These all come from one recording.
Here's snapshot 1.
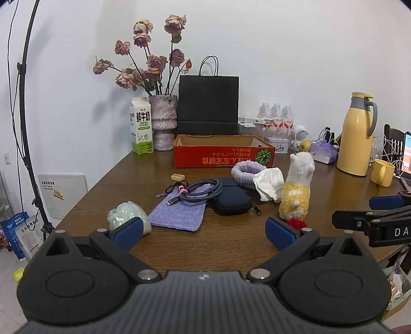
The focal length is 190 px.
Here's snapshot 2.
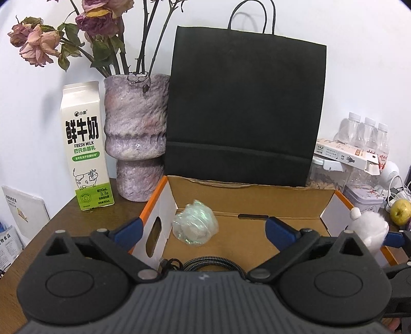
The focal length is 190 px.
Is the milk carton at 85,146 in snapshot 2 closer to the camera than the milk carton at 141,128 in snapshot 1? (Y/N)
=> Y.
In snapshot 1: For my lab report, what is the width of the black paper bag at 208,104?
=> 10 inches.
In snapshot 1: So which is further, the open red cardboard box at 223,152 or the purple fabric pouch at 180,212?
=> The open red cardboard box.
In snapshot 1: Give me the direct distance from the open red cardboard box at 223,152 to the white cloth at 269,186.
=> 9 inches.
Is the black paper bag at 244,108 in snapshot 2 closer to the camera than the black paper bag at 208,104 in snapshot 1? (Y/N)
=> Y.
